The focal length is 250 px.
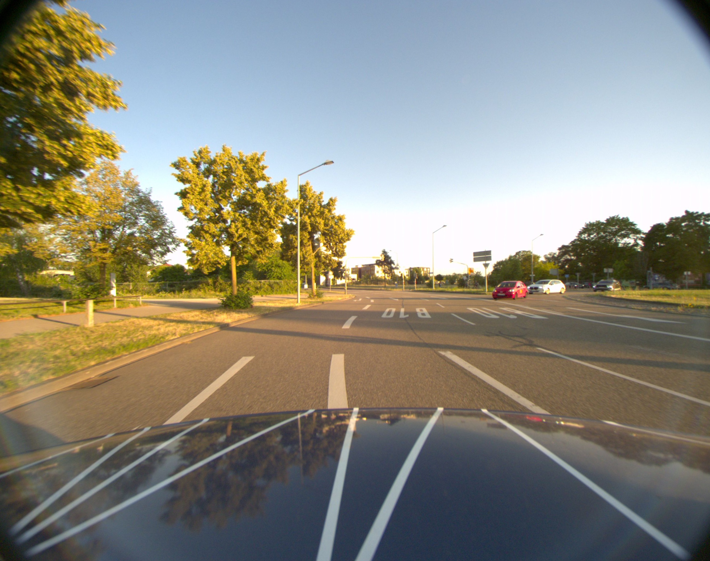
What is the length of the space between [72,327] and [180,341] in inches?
235

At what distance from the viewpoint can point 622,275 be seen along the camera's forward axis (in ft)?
198

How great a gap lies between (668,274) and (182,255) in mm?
83728

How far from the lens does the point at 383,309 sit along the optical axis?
14699mm

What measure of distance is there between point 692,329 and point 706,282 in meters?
75.2

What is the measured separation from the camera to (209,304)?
18.0 metres

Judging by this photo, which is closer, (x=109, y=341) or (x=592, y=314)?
(x=109, y=341)

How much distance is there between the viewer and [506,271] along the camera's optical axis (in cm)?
5510

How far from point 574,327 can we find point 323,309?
11.9 m

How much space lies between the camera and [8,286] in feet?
89.1

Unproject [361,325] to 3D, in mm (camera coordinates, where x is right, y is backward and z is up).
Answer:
(208, -9517, -1598)

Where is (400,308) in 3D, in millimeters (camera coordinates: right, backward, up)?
(2686, -15339, -1523)

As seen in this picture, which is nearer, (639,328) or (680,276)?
(639,328)

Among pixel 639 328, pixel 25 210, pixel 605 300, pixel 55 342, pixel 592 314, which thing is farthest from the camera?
pixel 605 300

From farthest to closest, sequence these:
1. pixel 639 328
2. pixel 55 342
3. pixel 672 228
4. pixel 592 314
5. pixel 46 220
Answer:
1. pixel 672 228
2. pixel 592 314
3. pixel 639 328
4. pixel 55 342
5. pixel 46 220

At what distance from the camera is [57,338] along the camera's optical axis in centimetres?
735

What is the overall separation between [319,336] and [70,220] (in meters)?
7.12

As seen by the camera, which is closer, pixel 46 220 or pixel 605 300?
pixel 46 220

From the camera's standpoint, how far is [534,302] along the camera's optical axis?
56.6ft

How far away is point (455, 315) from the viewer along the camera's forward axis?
11.2 meters

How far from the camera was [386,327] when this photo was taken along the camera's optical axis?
877 cm

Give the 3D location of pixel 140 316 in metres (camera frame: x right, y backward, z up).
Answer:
(-10.28, -11.89, -1.60)

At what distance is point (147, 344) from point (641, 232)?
105 m
